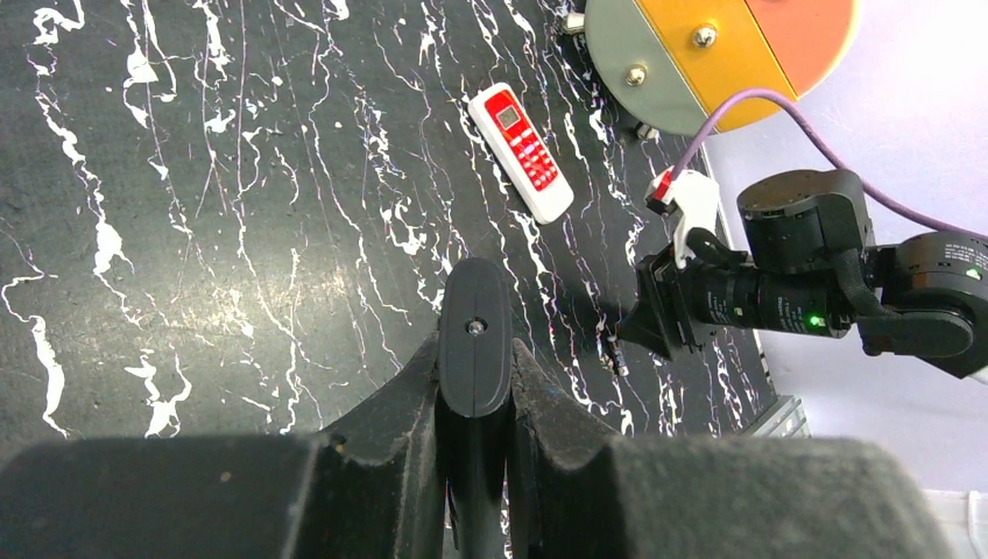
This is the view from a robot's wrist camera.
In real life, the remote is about 5.3in long.
